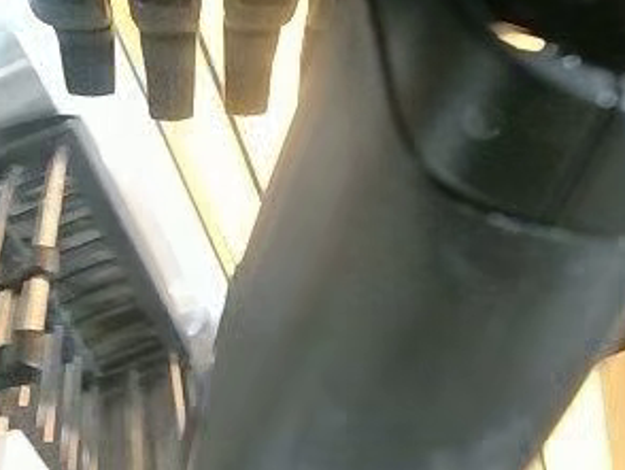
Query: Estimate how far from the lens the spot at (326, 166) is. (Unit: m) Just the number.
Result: 0.06
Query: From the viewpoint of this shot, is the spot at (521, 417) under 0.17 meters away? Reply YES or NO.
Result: YES
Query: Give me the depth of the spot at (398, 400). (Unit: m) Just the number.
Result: 0.07
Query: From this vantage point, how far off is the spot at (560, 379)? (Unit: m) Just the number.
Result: 0.07
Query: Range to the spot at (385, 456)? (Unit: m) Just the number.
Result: 0.07
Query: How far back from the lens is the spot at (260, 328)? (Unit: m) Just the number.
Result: 0.07
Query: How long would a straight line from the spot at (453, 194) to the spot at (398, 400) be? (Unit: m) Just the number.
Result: 0.02
